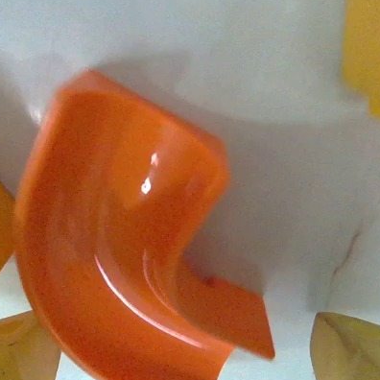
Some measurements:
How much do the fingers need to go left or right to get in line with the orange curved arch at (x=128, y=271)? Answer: 0.014 meters to the left
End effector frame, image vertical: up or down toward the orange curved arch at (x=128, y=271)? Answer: up
